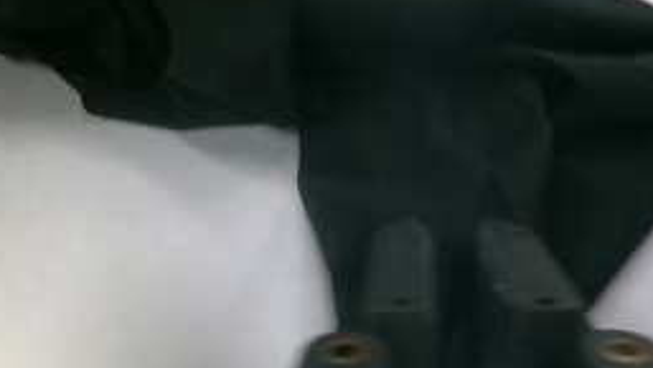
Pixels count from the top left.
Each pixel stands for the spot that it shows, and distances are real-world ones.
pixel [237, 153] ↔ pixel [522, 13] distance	112 mm.
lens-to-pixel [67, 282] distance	180 mm.
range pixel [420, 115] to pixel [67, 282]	122 mm.
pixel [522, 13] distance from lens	189 mm.
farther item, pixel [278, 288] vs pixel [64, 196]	Pixel [64, 196].
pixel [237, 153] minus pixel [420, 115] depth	30 mm.
